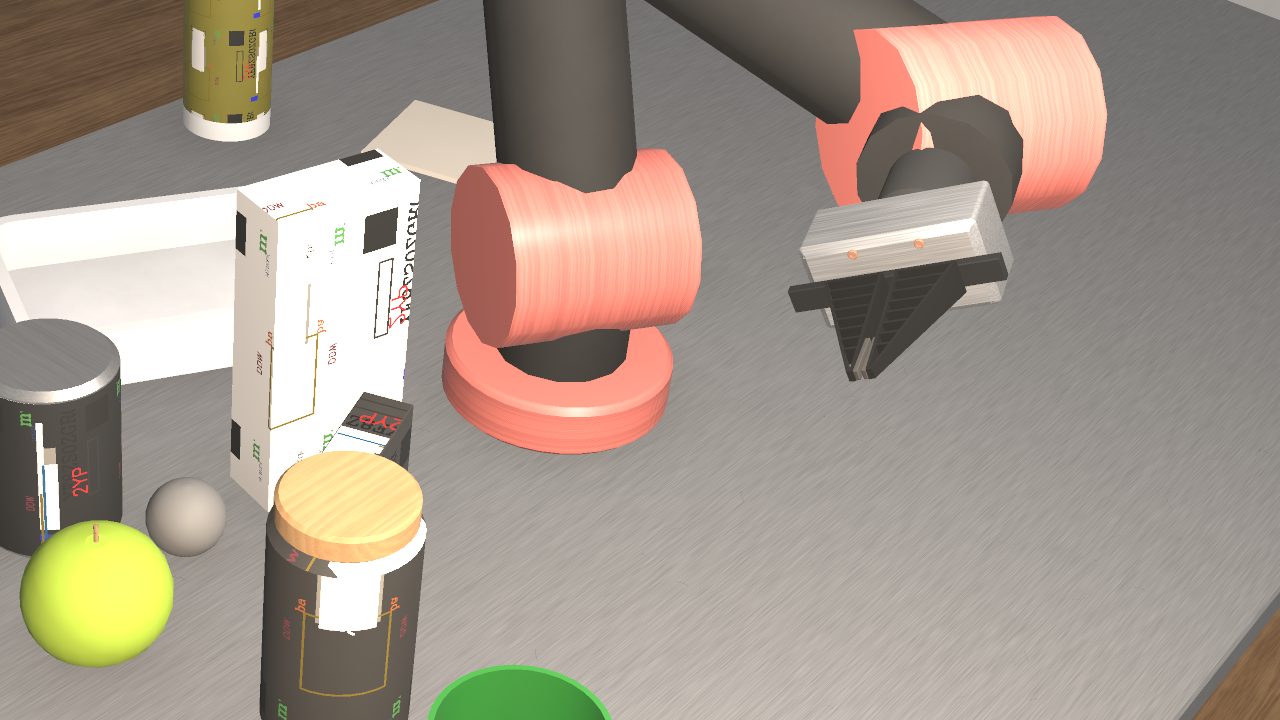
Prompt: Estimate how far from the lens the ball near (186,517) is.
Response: 41.0 inches.

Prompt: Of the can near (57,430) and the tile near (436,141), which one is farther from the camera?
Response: The tile.

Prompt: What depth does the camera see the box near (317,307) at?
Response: 41.4 inches.

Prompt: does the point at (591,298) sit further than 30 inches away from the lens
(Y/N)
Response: Y.

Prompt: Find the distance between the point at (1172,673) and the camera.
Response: 43.2 inches.

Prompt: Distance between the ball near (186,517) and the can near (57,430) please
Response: 3.3 inches.

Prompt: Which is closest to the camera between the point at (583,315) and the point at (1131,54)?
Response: The point at (583,315).

